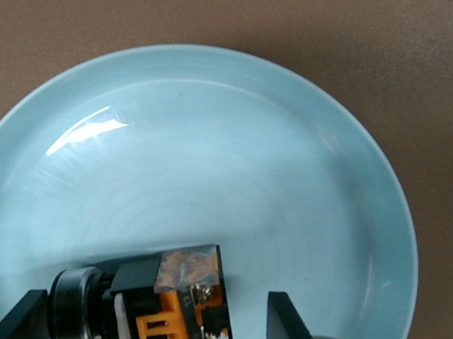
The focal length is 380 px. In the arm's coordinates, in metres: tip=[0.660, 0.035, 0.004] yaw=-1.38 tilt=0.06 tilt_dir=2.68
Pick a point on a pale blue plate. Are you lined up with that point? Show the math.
Pale blue plate: at (188, 145)
Going straight down, the gripper lands at: (157, 313)
Error right in the image: about 0.014 m
Error up in the image: about 0.072 m
Image right, in the arm's axes = (cos(yaw), sin(yaw)) = (cos(-1.38), sin(-1.38)) = (0.190, -0.982)
Image up, in the arm's axes = (-sin(yaw), cos(yaw)) = (0.982, 0.190)
Move = error right * image right + error up * image up = 0.014 * (0.190, -0.982) + 0.072 * (0.982, 0.190) = (0.073, 0.000) m
Goal = tip + move = (0.660, 0.035) + (0.073, 0.000) = (0.733, 0.035) m
Distance to move = sqrt(0.073^2 + 0.000^2) = 0.073 m
Lined up (within 0.02 m)? 0.073 >= 0.02, so no
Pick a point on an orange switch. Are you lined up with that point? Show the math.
Orange switch: at (169, 308)
Going straight down, the gripper lands at: (157, 313)
Error right in the image: about 0.007 m
Error up in the image: about 0.017 m
Image right, in the arm's axes = (cos(yaw), sin(yaw)) = (cos(-1.38), sin(-1.38)) = (0.190, -0.982)
Image up, in the arm's axes = (-sin(yaw), cos(yaw)) = (0.982, 0.190)
Move = error right * image right + error up * image up = 0.007 * (0.190, -0.982) + 0.017 * (0.982, 0.190) = (0.018, -0.004) m
Goal = tip + move = (0.660, 0.035) + (0.018, -0.004) = (0.678, 0.031) m
Distance to move = sqrt(0.018^2 + (-0.004)^2) = 0.018 m
Lined up (within 0.02 m)? 0.018 < 0.02, so yes
